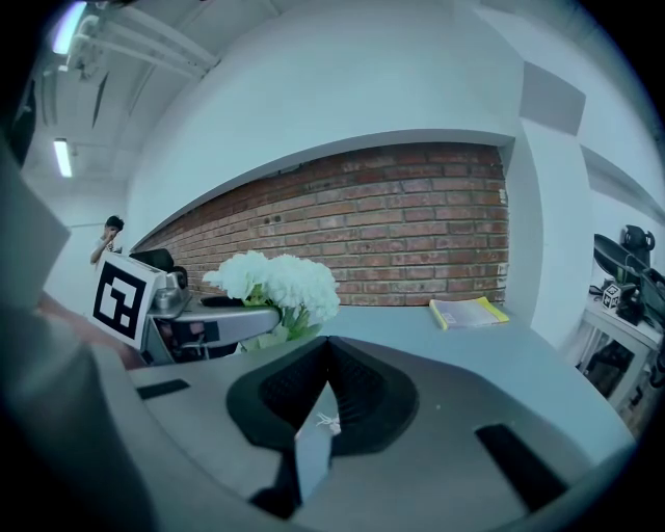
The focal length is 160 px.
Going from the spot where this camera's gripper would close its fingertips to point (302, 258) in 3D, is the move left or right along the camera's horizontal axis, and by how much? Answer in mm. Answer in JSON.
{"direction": "left", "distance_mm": 125}

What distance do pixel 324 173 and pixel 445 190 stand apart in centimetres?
51.0

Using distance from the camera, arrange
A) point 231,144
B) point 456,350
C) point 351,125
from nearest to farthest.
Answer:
1. point 456,350
2. point 351,125
3. point 231,144

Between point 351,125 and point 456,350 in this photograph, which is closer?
point 456,350

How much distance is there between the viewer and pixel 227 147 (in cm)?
64.2

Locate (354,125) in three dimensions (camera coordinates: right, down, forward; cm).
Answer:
(8.6, -48.0, 44.9)

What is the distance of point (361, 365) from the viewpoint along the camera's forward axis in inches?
2.96

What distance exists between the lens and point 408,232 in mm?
582

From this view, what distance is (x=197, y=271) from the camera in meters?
1.091

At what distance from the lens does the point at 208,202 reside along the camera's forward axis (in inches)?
36.39

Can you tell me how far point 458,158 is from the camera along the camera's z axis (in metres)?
0.460

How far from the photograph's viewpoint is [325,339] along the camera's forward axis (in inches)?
4.14

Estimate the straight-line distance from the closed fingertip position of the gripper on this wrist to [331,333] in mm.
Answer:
443

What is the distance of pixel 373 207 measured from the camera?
0.610m

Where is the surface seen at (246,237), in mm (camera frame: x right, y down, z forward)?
(-484, -138, 843)

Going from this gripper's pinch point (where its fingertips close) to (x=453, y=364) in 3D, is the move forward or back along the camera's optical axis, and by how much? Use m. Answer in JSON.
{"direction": "forward", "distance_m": 0.175}

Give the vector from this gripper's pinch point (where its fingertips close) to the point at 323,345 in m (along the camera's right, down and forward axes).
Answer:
(0.002, 0.005, -0.006)

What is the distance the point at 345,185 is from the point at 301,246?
341 millimetres

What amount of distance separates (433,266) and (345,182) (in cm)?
50.6

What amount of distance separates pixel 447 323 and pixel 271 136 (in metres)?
0.988

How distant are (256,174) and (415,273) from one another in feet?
2.789

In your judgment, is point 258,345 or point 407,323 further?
point 407,323

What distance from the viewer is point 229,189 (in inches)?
30.31

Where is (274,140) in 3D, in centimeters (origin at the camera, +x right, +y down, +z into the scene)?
(-23.6, -51.3, 55.2)

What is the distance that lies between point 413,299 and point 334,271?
0.367m

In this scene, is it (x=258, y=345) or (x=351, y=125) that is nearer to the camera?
(x=258, y=345)

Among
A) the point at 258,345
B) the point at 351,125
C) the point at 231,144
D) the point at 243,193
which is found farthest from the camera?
the point at 243,193
